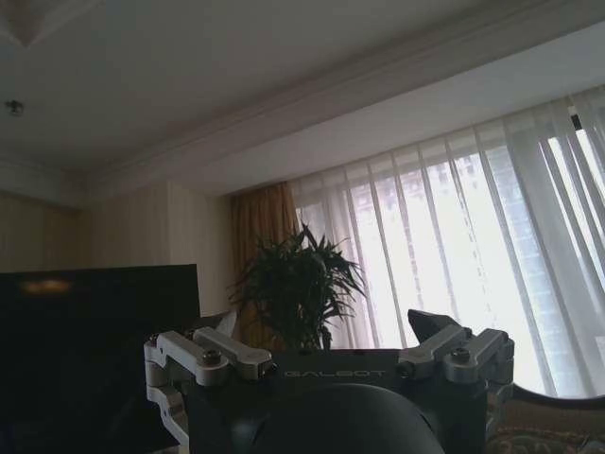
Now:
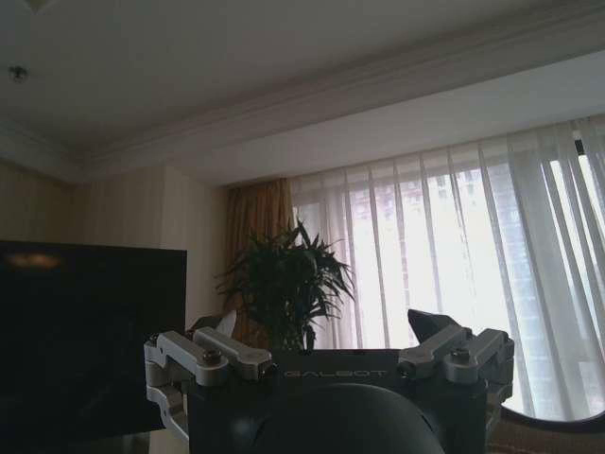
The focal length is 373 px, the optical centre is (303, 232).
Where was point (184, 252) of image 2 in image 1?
[194, 265]
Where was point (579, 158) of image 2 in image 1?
[577, 133]
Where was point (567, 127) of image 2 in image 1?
[562, 103]
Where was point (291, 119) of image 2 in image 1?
[286, 124]
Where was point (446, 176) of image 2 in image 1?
[445, 163]
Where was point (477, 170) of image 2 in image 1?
[476, 155]
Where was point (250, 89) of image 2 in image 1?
[242, 98]
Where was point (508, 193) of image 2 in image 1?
[508, 171]
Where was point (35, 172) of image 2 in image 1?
[40, 202]
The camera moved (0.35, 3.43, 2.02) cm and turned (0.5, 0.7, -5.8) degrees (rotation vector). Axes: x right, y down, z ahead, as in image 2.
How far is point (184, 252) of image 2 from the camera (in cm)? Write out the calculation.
Match in image 1: (194, 265)
Lens distortion: small
Corrected for the turn = (194, 265) rotated by (-0.5, -0.7, 5.8) degrees = (186, 257)
Shift in y = 257 - 252 = 5 px, too small to triangulate
Depth ≈ 207.9 cm
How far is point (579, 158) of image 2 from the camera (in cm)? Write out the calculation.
Match in image 1: (577, 133)
Lens distortion: small
Corrected for the turn = (577, 133) rotated by (-0.5, -0.7, 5.8) degrees = (578, 165)
Shift in y = 165 - 158 = 7 px, too small to triangulate
Depth ≈ 229.5 cm
